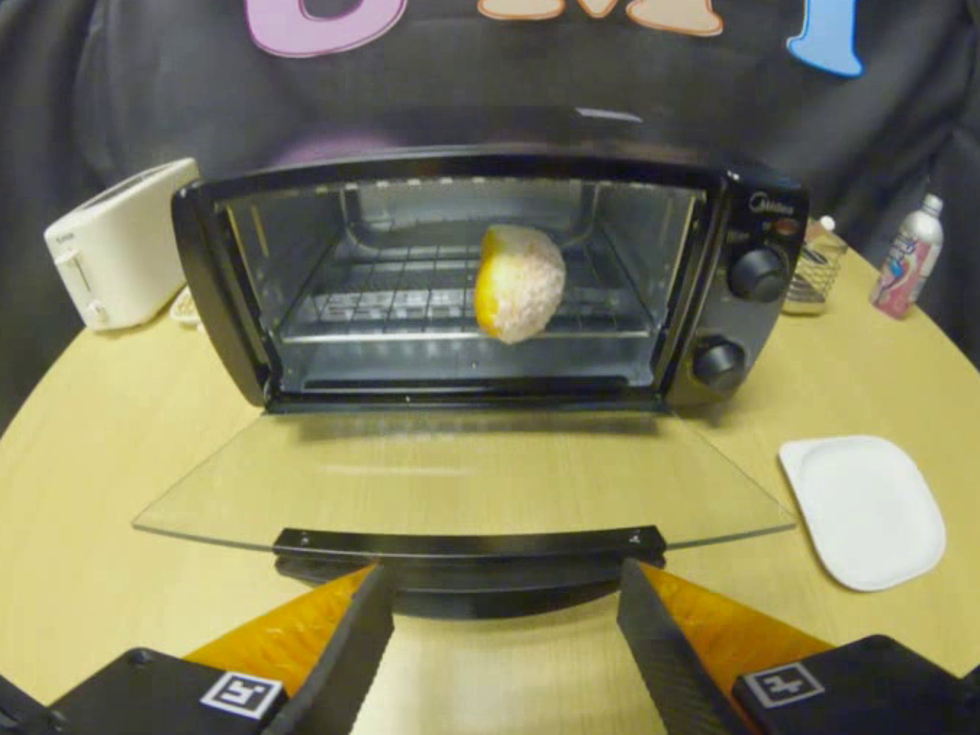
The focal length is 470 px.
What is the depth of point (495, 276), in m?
0.242
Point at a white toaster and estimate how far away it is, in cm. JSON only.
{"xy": [121, 242], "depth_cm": 33.9}
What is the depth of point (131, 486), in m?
0.268
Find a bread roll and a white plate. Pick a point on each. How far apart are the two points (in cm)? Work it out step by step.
Bread roll: pixel (521, 281), depth ~ 23.9 cm
White plate: pixel (863, 511), depth ~ 26.1 cm
Difference in the image plane ~ 29.6 cm
Depth difference = 26.1 - 23.9 = 2.2 cm
Total distance = sqrt(difference in the image plane**2 + depth difference**2) = sqrt(29.6**2 + 2.2**2) = 29.7 cm
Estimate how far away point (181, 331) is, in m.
0.409
